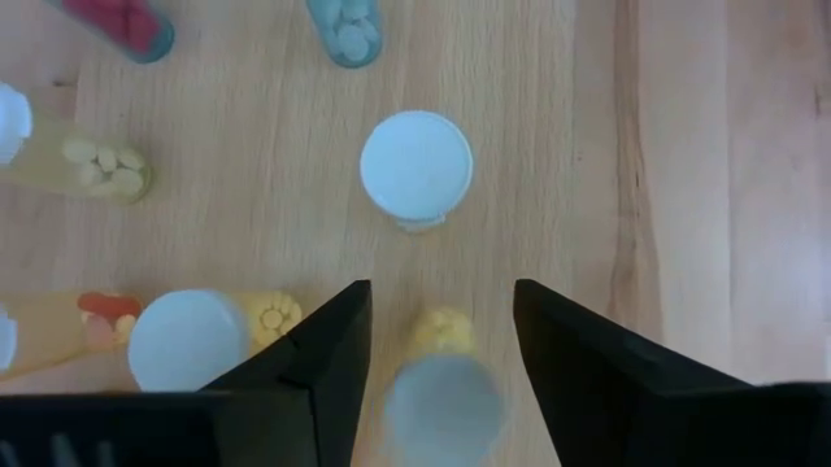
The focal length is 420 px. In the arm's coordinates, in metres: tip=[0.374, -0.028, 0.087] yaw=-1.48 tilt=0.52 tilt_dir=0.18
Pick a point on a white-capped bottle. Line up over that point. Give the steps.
White-capped bottle: pixel (416, 165)
Going straight down, the gripper lands at: (447, 301)
Offset right in the image: about -0.008 m
Offset up in the image: about 0.031 m
Image right, in the arm's axes = (cos(yaw), sin(yaw)) = (cos(-1.48), sin(-1.48)) = (0.091, -0.996)
Image up, in the arm's axes = (-sin(yaw), cos(yaw)) = (0.996, 0.091)
Move = offset right * image right + offset up * image up = -0.008 * (0.091, -0.996) + 0.031 * (0.996, 0.091) = (0.030, 0.011) m
New position = tip + move = (0.374, -0.028) + (0.030, 0.011) = (0.404, -0.017) m
Length of the move = sqrt(0.030^2 + 0.011^2) = 0.032 m
Lined up to begin with (within 0.02 m)? 0.032 >= 0.02, so no
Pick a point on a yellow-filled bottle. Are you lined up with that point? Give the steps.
Yellow-filled bottle: pixel (442, 388)
Going straight down, the gripper lands at: (447, 301)
Offset right in the image: about -0.003 m
Offset up in the image: about -0.019 m
Image right, in the arm's axes = (cos(yaw), sin(yaw)) = (cos(-1.48), sin(-1.48)) = (0.091, -0.996)
Image up, in the arm's axes = (-sin(yaw), cos(yaw)) = (0.996, 0.091)
Move = offset right * image right + offset up * image up = -0.003 * (0.091, -0.996) + (-0.019) * (0.996, 0.091) = (-0.019, 0.001) m
New position = tip + move = (0.374, -0.028) + (-0.019, 0.001) = (0.355, -0.027) m
Length of the move = sqrt((-0.019)^2 + 0.001^2) = 0.019 m
Lined up (within 0.02 m)? 0.019 < 0.02, so yes
